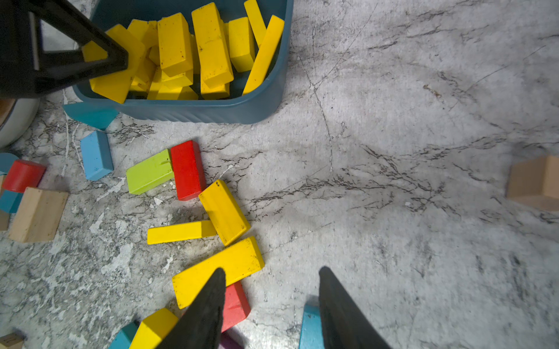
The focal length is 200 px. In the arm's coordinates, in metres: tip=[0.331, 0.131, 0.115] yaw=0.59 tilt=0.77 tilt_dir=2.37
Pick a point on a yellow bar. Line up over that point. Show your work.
Yellow bar: at (239, 259)
Where the gripper would land: (294, 255)
Offset right in the picture ≈ -0.052 m
Offset up in the picture ≈ -0.004 m
Picture right, in the arm's axes = (cos(yaw), sin(yaw)) = (cos(0.59), sin(0.59)) = (0.831, 0.556)
Picture up, in the arm's axes = (-sin(yaw), cos(yaw)) = (-0.556, 0.831)
Move = offset right × picture right + offset up × picture up = -0.052 × (0.831, 0.556) + (-0.004) × (-0.556, 0.831) = (-0.041, -0.032) m
Goal = tip + move = (0.331, 0.131) + (-0.041, -0.032) = (0.290, 0.099) m
Length of the move = √((-0.041)² + (-0.032)²) = 0.052 m
Lined up to begin with (within 0.02 m)? 0.052 ≥ 0.02, so no
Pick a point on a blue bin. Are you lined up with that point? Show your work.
Blue bin: at (241, 109)
Where the gripper would land: (294, 255)
Offset right in the picture ≈ -0.038 m
Offset up in the picture ≈ 0.119 m
Picture right, in the arm's axes = (cos(yaw), sin(yaw)) = (cos(0.59), sin(0.59)) = (0.831, 0.556)
Picture up, in the arm's axes = (-sin(yaw), cos(yaw)) = (-0.556, 0.831)
Move = offset right × picture right + offset up × picture up = -0.038 × (0.831, 0.556) + 0.119 × (-0.556, 0.831) = (-0.098, 0.078) m
Goal = tip + move = (0.331, 0.131) + (-0.098, 0.078) = (0.233, 0.209) m
Length of the move = √((-0.098)² + 0.078²) = 0.125 m
Lined up (within 0.02 m)? 0.125 ≥ 0.02, so no
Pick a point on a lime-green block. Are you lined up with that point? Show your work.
Lime-green block: at (152, 172)
Where the gripper would land: (294, 255)
Offset right in the picture ≈ -0.162 m
Offset up in the picture ≈ 0.082 m
Picture right, in the arm's axes = (cos(yaw), sin(yaw)) = (cos(0.59), sin(0.59)) = (0.831, 0.556)
Picture up, in the arm's axes = (-sin(yaw), cos(yaw)) = (-0.556, 0.831)
Move = offset right × picture right + offset up × picture up = -0.162 × (0.831, 0.556) + 0.082 × (-0.556, 0.831) = (-0.180, -0.022) m
Goal = tip + move = (0.331, 0.131) + (-0.180, -0.022) = (0.151, 0.109) m
Length of the move = √((-0.180)² + (-0.022)²) = 0.181 m
Lined up (within 0.02 m)? 0.181 ≥ 0.02, so no
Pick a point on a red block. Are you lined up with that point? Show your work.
Red block: at (189, 175)
Where the gripper would land: (294, 255)
Offset right in the picture ≈ -0.113 m
Offset up in the picture ≈ 0.077 m
Picture right, in the arm's axes = (cos(yaw), sin(yaw)) = (cos(0.59), sin(0.59)) = (0.831, 0.556)
Picture up, in the arm's axes = (-sin(yaw), cos(yaw)) = (-0.556, 0.831)
Move = offset right × picture right + offset up × picture up = -0.113 × (0.831, 0.556) + 0.077 × (-0.556, 0.831) = (-0.137, 0.001) m
Goal = tip + move = (0.331, 0.131) + (-0.137, 0.001) = (0.194, 0.132) m
Length of the move = √((-0.137)² + 0.001²) = 0.137 m
Lined up (within 0.02 m)? 0.137 ≥ 0.02, so no
